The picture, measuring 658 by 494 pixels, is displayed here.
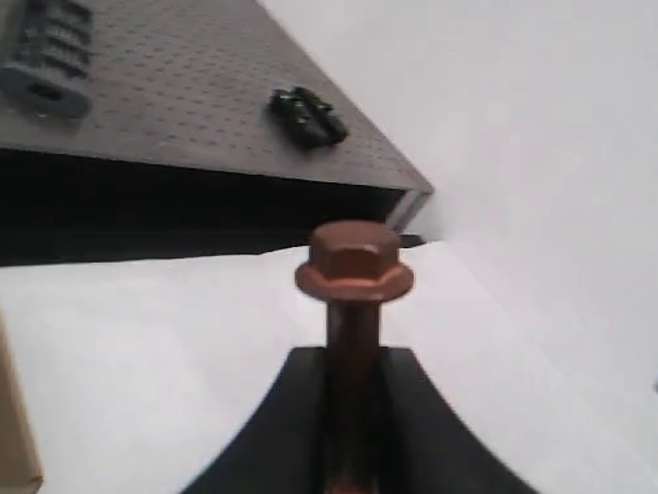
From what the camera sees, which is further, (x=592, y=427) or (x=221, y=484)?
(x=592, y=427)

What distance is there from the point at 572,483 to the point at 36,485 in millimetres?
533

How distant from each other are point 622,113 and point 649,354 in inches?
11.45

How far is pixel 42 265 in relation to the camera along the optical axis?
1.530 ft

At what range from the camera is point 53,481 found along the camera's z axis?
1.170ft

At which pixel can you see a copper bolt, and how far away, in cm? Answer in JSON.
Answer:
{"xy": [354, 277], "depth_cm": 10.6}

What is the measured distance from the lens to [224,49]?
85.2 centimetres

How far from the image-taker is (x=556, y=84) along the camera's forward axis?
81.8 cm

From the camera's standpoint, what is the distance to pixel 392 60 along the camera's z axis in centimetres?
98.8

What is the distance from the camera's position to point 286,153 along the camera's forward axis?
2.370ft

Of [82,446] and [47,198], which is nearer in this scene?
[82,446]

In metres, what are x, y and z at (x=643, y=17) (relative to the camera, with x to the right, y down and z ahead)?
(0.373, -0.272, 0.744)

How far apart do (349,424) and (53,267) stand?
1.363 ft

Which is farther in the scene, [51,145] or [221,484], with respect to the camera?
[51,145]

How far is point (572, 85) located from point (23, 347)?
2.267 feet

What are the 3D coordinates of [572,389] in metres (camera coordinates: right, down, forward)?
(0.309, 0.181, 0.818)

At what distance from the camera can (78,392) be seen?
1.335 ft

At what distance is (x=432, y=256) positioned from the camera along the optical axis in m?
0.88
